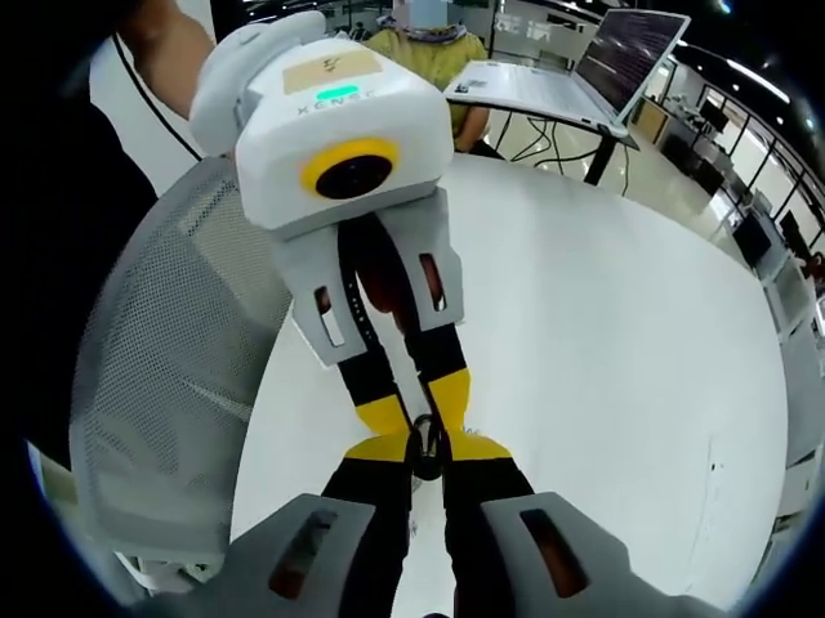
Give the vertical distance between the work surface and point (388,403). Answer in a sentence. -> It's 0.115 m up.
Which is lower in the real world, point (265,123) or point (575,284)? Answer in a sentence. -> It's point (575,284).
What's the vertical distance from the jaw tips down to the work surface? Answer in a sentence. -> I'd estimate 0.098 m.
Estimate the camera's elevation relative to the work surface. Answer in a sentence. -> The camera is at 0.238 m.
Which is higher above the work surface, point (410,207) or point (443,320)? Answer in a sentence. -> Point (410,207) is higher.
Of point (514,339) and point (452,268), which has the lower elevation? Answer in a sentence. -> Point (514,339) is lower.
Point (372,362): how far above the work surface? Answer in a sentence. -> It's 0.125 m up.
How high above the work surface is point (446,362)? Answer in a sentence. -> Its height is 0.121 m.
